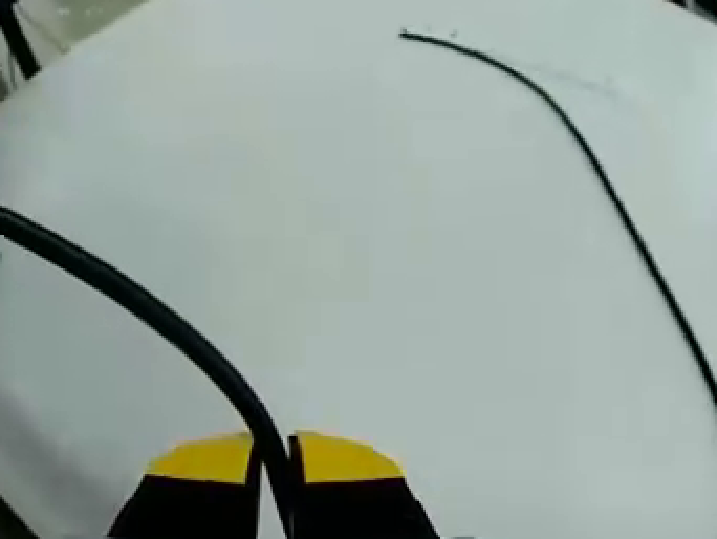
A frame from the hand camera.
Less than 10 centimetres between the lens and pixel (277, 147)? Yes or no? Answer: no
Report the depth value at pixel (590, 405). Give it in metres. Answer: roughly 0.226 metres
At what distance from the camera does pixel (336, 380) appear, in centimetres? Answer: roughly 23.6 centimetres
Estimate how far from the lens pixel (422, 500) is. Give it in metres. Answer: roughly 0.199 metres
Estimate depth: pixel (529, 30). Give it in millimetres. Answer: roughly 503 millimetres
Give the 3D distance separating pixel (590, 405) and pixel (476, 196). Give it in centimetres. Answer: roughly 16.9 centimetres
